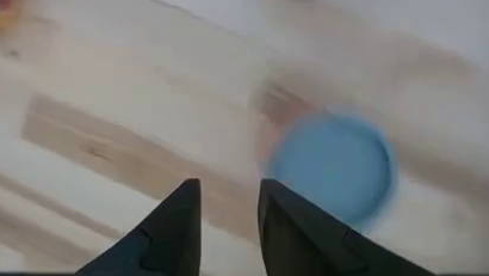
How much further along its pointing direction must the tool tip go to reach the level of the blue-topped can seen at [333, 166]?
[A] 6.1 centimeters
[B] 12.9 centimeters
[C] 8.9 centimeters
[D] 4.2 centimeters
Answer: C
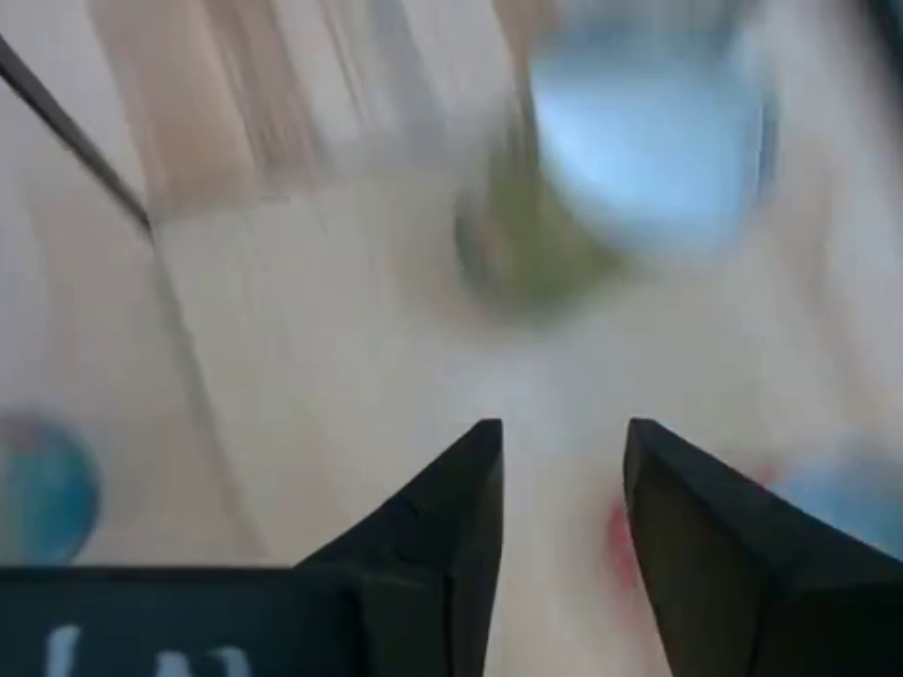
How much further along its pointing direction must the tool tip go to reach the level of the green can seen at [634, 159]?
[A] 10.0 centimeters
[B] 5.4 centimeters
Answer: B
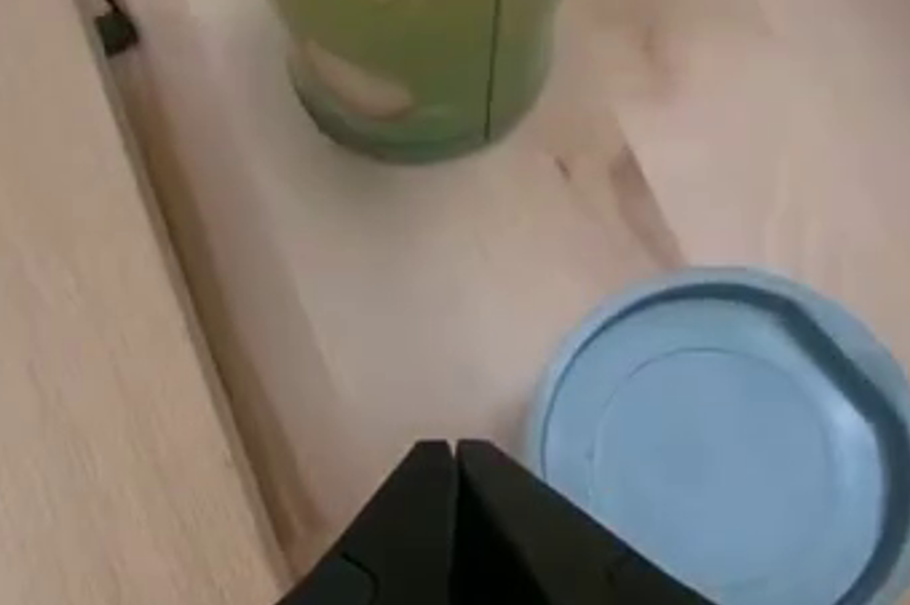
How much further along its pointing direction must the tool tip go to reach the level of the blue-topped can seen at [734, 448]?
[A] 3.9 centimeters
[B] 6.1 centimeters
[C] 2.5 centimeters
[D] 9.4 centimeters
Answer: A
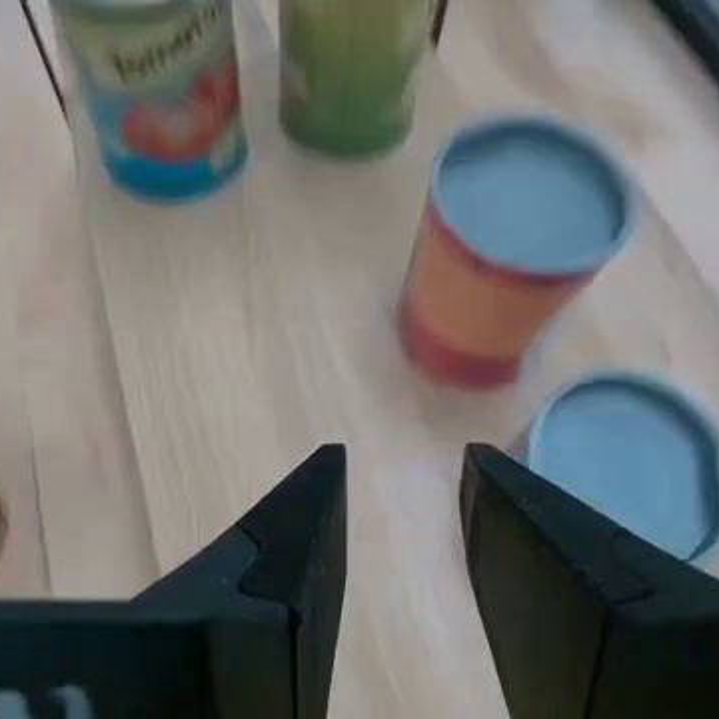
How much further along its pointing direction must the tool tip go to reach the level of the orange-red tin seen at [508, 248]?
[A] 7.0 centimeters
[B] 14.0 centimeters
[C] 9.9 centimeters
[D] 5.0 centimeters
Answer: C
